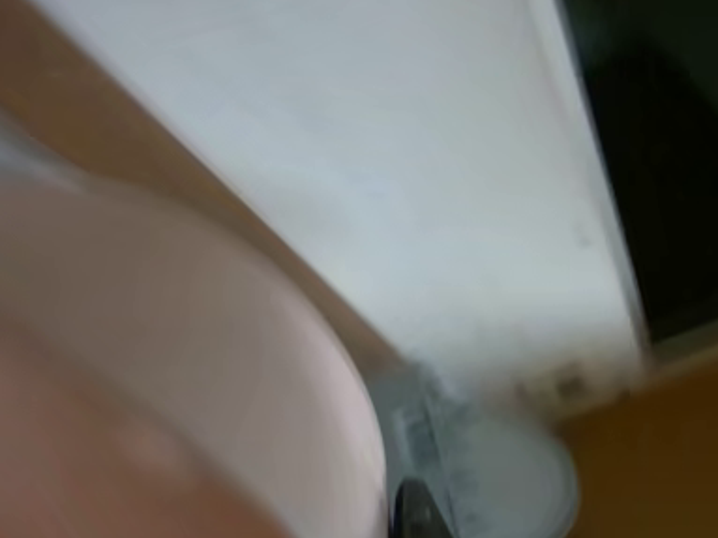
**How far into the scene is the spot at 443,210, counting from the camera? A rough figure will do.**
That's 76 centimetres.

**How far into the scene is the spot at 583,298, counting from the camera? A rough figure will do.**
That's 94 centimetres.

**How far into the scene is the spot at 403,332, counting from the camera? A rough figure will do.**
That's 94 centimetres.

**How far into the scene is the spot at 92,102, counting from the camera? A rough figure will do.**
That's 51 centimetres.

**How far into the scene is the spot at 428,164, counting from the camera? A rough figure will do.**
That's 70 centimetres.

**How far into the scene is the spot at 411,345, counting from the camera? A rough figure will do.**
That's 97 centimetres.

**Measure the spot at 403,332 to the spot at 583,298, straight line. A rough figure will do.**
Straight line: 29 centimetres.

